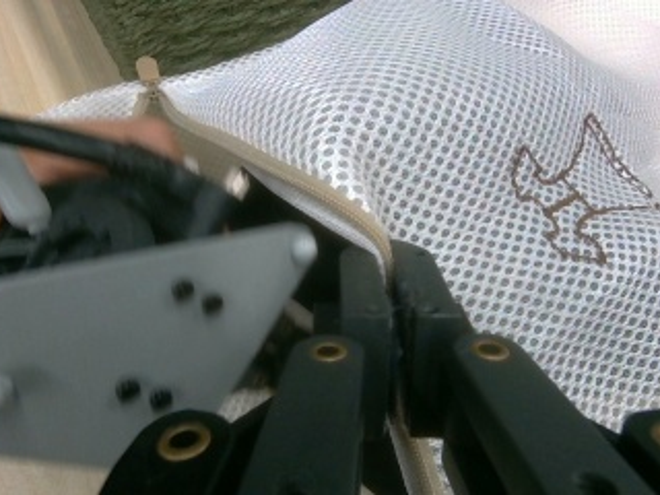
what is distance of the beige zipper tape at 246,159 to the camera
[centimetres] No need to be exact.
10cm
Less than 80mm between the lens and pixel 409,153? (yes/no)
no
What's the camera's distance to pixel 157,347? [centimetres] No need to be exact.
9cm
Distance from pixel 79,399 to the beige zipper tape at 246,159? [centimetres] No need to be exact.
6cm
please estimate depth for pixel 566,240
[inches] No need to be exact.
6in
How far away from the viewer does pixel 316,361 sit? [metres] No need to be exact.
0.07m
